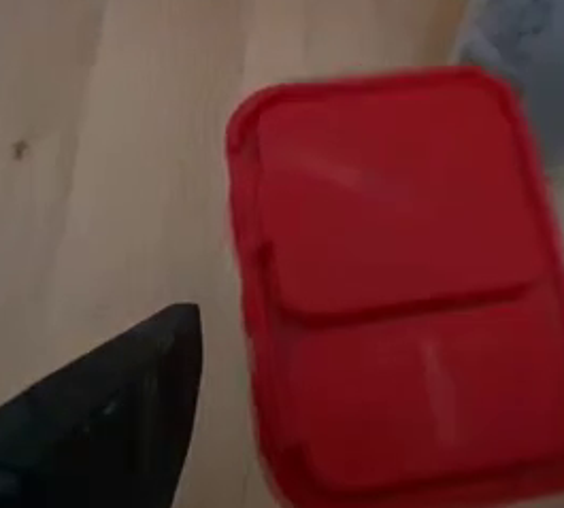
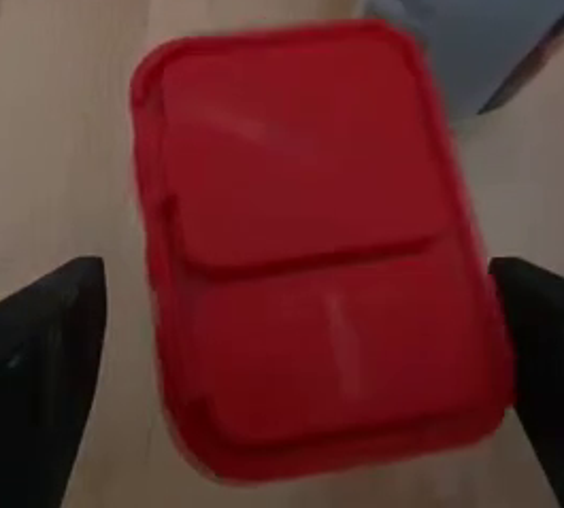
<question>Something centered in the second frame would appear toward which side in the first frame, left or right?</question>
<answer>Right</answer>
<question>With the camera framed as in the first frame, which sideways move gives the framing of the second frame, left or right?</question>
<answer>Right</answer>
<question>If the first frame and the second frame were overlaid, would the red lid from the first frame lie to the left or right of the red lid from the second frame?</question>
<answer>Right</answer>
